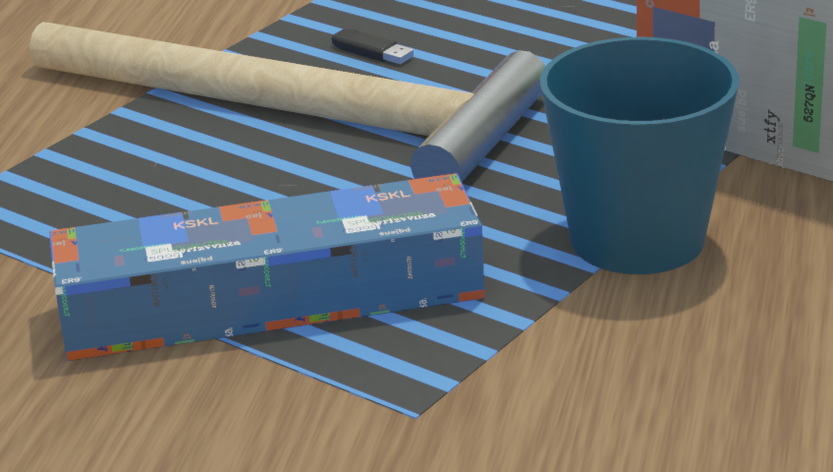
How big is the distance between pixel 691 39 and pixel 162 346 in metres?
0.300

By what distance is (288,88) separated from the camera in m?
1.042

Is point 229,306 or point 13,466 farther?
point 229,306

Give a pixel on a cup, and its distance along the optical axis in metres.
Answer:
[638, 166], 0.868 metres

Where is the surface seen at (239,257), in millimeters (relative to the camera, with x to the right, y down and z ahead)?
(-75, 9, 861)

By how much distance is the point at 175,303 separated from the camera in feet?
2.833

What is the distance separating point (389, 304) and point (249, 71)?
215 mm

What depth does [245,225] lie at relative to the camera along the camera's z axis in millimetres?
884

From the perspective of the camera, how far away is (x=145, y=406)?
2.746ft

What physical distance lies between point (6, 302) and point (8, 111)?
194mm

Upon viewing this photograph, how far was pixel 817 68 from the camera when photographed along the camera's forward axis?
3.104 feet

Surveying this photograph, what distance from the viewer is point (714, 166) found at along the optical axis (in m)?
0.888

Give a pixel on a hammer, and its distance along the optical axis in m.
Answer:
[311, 89], 1.037 m

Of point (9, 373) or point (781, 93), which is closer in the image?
point (9, 373)

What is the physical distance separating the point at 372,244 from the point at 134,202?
0.167m

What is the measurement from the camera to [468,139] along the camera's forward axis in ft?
3.203

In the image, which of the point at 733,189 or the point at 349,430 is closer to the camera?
the point at 349,430

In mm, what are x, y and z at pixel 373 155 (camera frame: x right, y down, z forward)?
(-21, -40, 1015)

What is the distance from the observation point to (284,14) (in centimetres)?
117.0
